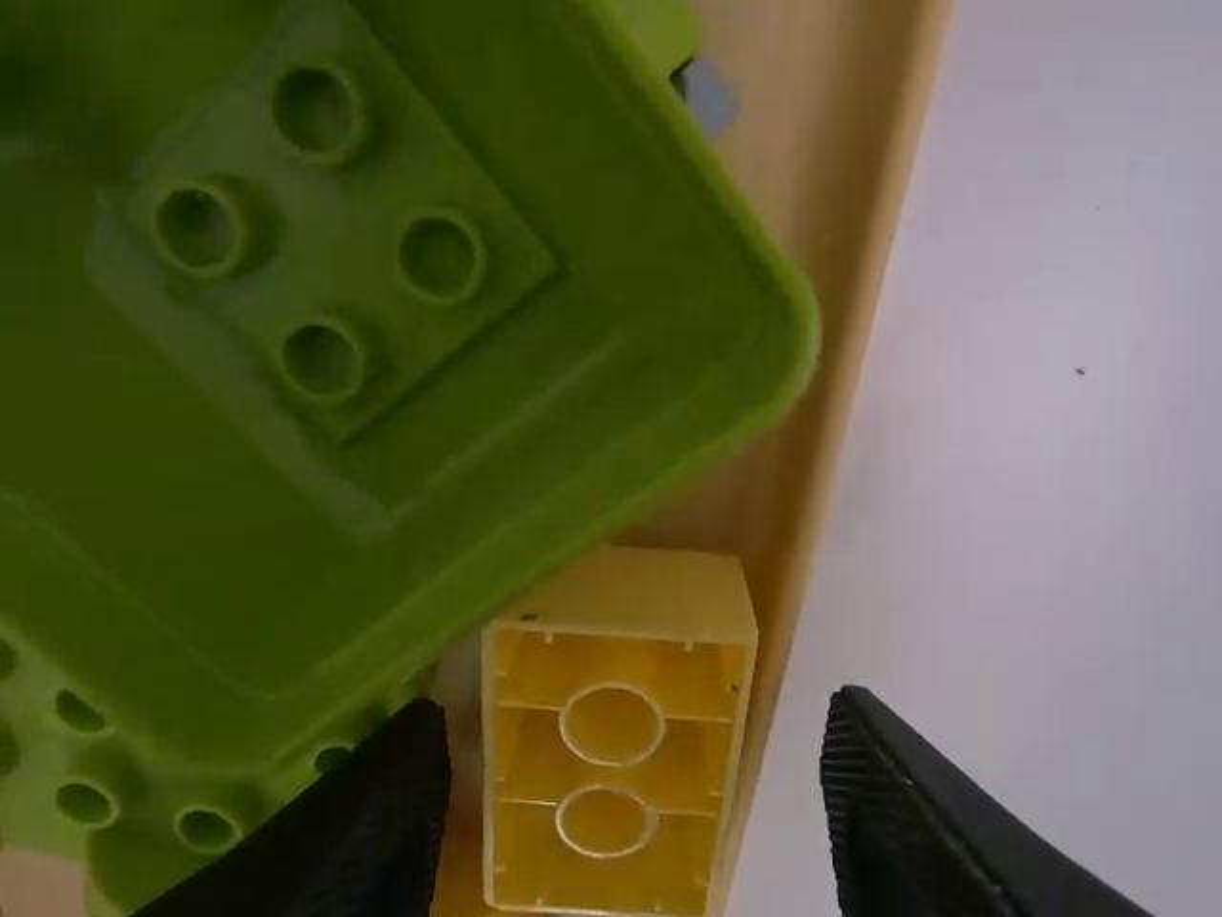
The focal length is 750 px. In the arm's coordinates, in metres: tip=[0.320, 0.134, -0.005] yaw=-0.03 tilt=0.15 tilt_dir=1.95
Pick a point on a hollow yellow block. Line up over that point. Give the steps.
Hollow yellow block: pixel (621, 598)
Spot straight below the gripper: (631, 736)
Gap right in the picture: about -0.001 m
Gap up in the picture: about 0.018 m
Picture right, in the arm's axes = (cos(yaw), sin(yaw)) = (cos(-0.03), sin(-0.03)) = (1.000, -0.030)
Picture up, in the arm's axes = (-sin(yaw), cos(yaw)) = (0.030, 1.000)
Move = gap right * picture right + gap up * picture up = -0.001 * (1.000, -0.030) + 0.018 * (0.030, 1.000) = (0.000, 0.018) m
Target = tip + move = (0.320, 0.134) + (0.000, 0.018) = (0.320, 0.152) m
Length of the move = sqrt(0.000^2 + 0.018^2) = 0.018 m
Lined up to begin with (within 0.02 m)? 0.018 < 0.02, so yes
